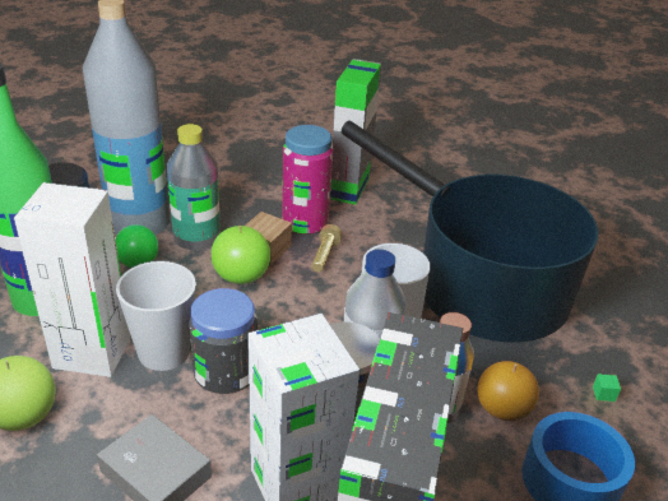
Identify the one closer to the camera: the spot at pixel (92, 170) or the box at (154, 467).

The box at (154, 467).

How far back from the lens is the jar at (306, 177), in inches?

Around 39 inches.

what depth is the pot at (497, 235) at
Use inches.

Around 41 inches.

From this vantage point, how far off is the bottle at (194, 191), in inches?

Around 38 inches.

From where the camera is, is the spot at pixel (98, 273) the more distant one compared to the spot at pixel (179, 194)? (yes/no)

No.

Does the spot at pixel (318, 202) sit beyond the 30 inches mark from the camera? (yes/no)

Yes.

So how far away from us is the spot at pixel (156, 188) in this picture, in inches?

Around 39 inches.

Is the spot at pixel (490, 52) less than 30 inches away from where the picture was taken? (yes/no)

No.

